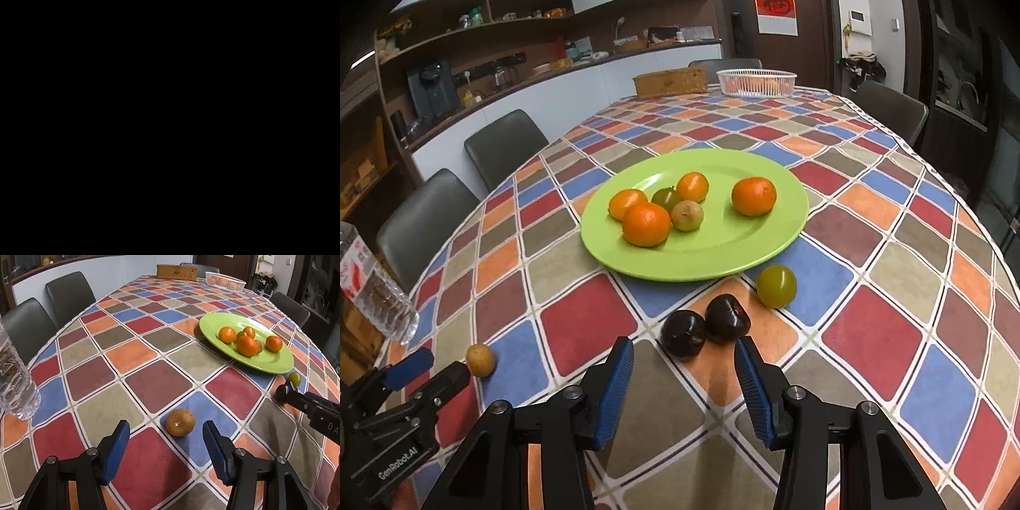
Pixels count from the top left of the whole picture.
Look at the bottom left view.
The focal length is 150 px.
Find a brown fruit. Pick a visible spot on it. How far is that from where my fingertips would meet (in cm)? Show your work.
Where the fingertips would meet: pixel (166, 423), depth ≈ 13.1 cm
Brown fruit: pixel (180, 422), depth ≈ 13.3 cm
Forward = object depth - fingertip depth = 13.3 - 13.1 = 0.2 cm
Right of the fingertips ≈ 1.3 cm
Down from the fingertips ≈ -0.1 cm
Distance = √(forward² + right² + down²) = √(0.2² + 1.3² + (-0.1)²) = 1.3 cm
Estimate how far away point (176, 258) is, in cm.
134.3
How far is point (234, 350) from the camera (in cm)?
23.2
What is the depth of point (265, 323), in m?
0.384
